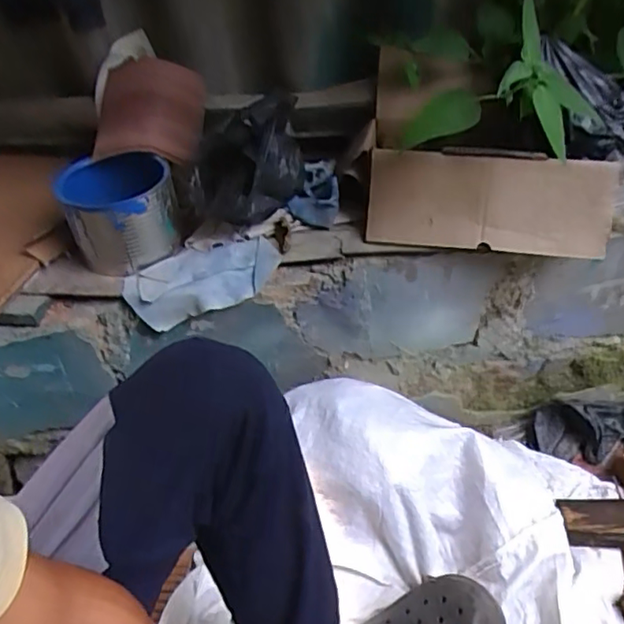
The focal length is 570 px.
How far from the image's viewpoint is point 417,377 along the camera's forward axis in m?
0.934

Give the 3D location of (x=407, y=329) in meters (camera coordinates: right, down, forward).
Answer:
(0.149, 0.028, 0.894)

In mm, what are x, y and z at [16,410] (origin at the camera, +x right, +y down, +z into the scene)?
(-448, 150, 869)

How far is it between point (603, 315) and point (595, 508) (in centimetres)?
30.5

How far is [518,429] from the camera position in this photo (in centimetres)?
100.1

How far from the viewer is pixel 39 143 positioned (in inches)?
41.27

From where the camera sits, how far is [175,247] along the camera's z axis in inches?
33.14

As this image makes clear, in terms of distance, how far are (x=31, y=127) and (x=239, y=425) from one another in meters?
0.833

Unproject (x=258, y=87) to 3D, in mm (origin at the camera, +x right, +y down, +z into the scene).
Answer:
(-92, -391, 996)

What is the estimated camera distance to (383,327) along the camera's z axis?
88.4 cm

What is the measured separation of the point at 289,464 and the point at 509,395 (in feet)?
2.032

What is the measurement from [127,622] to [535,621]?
56.3cm

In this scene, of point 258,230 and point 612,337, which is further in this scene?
point 612,337

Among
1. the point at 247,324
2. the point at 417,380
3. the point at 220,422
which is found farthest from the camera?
the point at 417,380

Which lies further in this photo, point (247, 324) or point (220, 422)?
point (247, 324)

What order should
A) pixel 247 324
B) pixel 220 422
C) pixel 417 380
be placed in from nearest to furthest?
pixel 220 422 < pixel 247 324 < pixel 417 380

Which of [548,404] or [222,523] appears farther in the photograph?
[548,404]

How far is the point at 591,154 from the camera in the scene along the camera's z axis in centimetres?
78.7

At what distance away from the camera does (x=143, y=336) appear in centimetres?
80.1

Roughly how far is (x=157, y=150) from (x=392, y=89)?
1.203ft

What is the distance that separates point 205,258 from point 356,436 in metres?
0.327

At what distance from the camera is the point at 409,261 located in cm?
81.1

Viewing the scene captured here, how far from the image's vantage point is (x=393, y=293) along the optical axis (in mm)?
849
